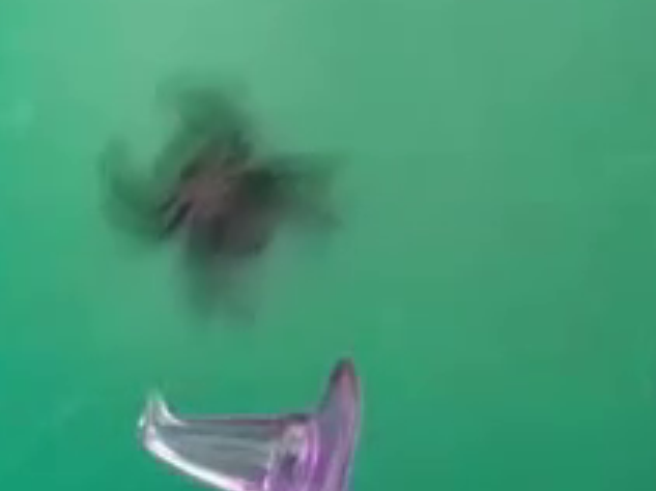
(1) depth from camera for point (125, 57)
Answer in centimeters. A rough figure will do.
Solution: About 16cm
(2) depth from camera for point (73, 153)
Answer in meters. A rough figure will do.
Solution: About 0.15m
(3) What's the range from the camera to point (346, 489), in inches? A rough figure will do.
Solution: About 6in
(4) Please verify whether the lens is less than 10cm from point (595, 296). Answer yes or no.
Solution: No
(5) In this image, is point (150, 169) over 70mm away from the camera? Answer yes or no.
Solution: Yes
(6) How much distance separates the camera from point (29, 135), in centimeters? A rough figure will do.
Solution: About 15cm
